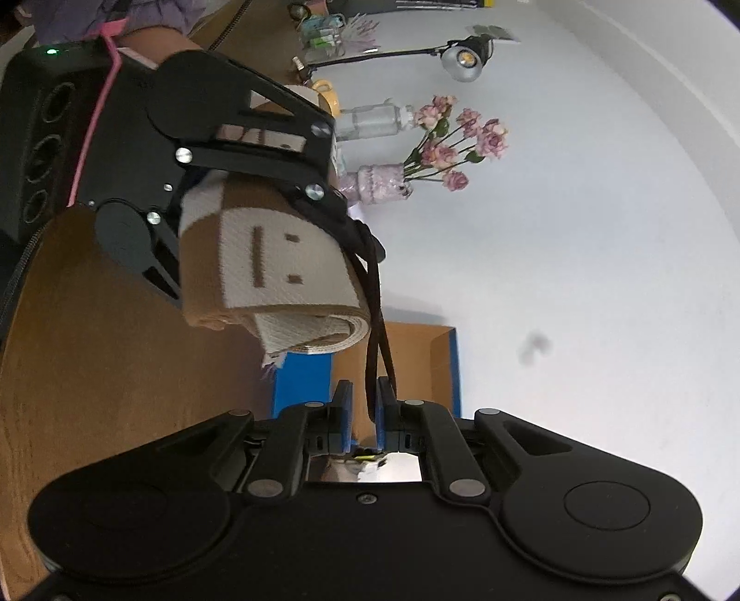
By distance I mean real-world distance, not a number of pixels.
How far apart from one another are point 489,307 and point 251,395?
703 mm

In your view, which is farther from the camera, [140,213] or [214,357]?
[214,357]

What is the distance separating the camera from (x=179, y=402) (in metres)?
0.372

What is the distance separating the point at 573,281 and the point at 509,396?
424mm

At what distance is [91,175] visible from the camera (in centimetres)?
12.4

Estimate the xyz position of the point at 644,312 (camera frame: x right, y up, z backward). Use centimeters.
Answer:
(88.6, -3.0, -82.6)

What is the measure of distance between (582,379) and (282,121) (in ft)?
3.208

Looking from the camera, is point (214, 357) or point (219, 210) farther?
point (214, 357)

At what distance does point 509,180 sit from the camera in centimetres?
113.2

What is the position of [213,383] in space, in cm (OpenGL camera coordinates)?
(-22.0, -11.6, -44.9)

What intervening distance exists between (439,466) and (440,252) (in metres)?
1.036

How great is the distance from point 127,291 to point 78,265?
74mm

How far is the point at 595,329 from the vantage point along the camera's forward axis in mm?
855

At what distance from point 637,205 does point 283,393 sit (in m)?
1.392

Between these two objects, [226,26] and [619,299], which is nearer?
[226,26]

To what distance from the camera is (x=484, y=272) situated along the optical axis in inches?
39.52

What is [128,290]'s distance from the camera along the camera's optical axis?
12.02 inches

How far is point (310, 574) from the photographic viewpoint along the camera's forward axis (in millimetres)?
36

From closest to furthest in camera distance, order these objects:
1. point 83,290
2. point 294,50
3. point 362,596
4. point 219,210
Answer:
point 362,596 → point 219,210 → point 83,290 → point 294,50

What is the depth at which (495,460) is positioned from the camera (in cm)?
6.9

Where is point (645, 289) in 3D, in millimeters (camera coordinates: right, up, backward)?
(927, 44, -854)

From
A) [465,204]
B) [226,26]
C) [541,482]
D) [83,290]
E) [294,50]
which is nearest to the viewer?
[541,482]

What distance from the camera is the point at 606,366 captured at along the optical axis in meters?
0.801
